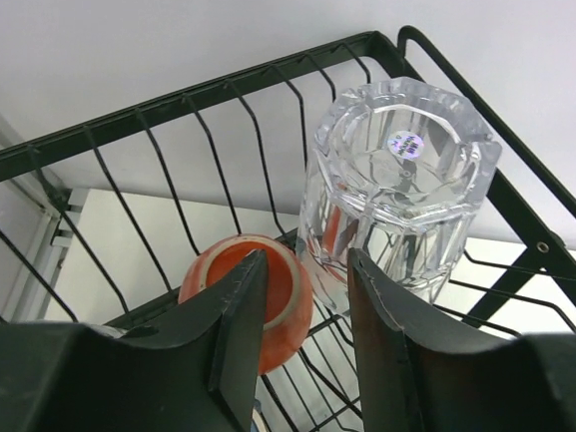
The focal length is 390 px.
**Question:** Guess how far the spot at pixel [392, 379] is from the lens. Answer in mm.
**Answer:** 67 mm

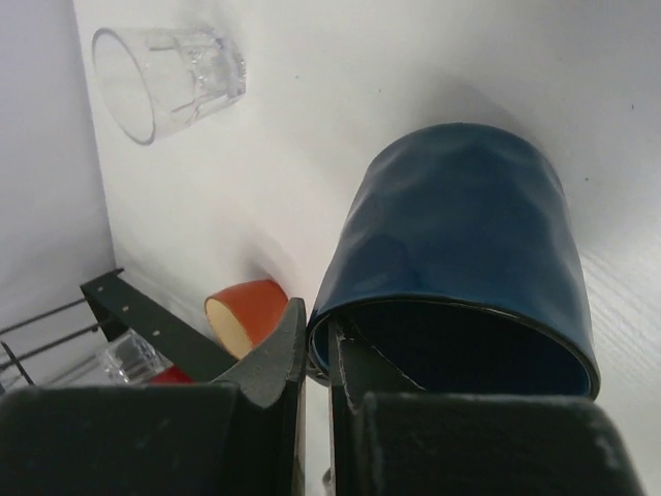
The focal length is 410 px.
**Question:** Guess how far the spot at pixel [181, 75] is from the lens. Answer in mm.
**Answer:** 228 mm

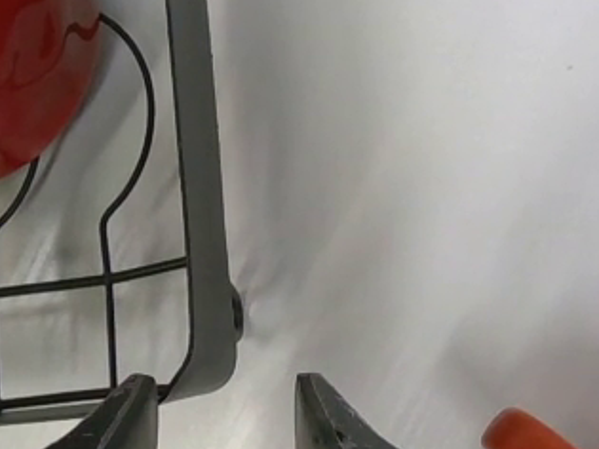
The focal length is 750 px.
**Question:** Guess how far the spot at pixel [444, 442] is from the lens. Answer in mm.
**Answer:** 207 mm

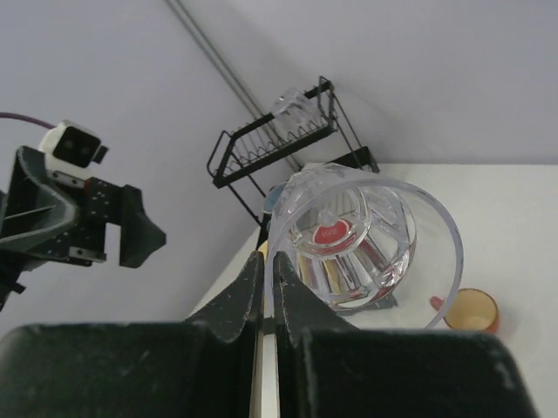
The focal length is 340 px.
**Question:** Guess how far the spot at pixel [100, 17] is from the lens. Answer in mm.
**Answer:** 723 mm

